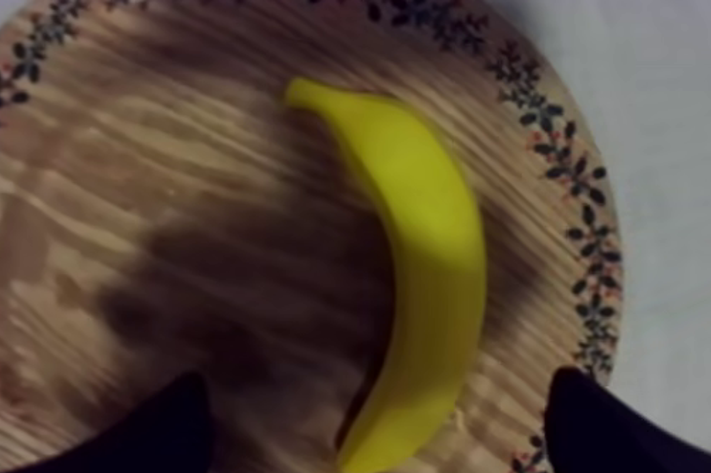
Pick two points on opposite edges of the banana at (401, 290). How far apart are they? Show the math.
Real size: about 12.2 cm
Edges: (374, 94), (424, 445)
Size in the image = sqrt((424 - 374)^2 + (445 - 94)^2) = 355 px
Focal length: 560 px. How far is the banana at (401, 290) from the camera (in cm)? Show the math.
Depth = focal length * real size / size in the image = 560 * 12.2 / 355 = 19.2 cm
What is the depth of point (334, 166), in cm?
19.4
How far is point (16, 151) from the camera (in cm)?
16.1
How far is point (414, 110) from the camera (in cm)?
19.4
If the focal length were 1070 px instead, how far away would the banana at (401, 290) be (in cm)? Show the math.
Depth = focal length * real size / size in the image = 1070 * 12.2 / 355 = 36.8 cm
